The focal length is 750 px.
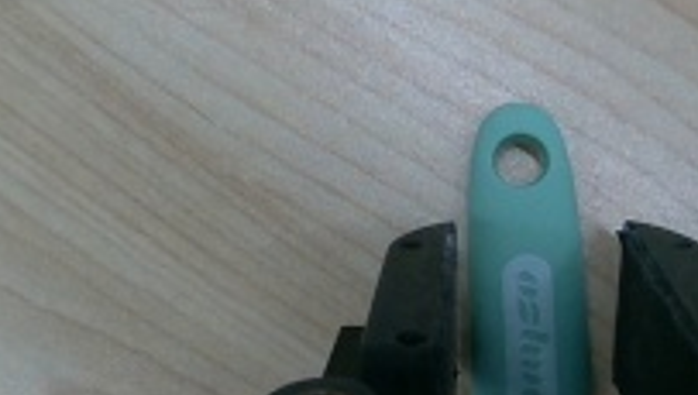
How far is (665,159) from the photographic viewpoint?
110mm

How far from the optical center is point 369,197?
0.12 metres

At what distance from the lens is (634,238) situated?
87 mm

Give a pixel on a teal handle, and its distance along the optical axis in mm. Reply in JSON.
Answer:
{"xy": [531, 376], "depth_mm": 87}

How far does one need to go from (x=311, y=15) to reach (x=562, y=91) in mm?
41

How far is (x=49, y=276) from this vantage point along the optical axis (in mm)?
126

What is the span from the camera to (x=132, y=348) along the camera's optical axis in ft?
0.40

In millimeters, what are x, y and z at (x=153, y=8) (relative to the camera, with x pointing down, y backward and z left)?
(-30, -127, 30)

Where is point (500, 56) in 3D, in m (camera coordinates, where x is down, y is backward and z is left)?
(-0.022, -0.116, -0.024)

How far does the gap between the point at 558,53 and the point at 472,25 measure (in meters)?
0.01

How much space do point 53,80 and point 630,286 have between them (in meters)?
0.10

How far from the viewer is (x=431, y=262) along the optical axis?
0.276 ft

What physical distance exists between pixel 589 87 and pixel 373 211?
1.53 inches

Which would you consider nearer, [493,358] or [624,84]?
[493,358]

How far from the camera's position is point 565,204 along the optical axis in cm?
9.4

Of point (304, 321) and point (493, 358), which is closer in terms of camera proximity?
point (493, 358)

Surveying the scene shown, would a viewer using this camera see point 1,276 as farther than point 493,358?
Yes

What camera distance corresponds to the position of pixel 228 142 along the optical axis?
12.3 centimetres
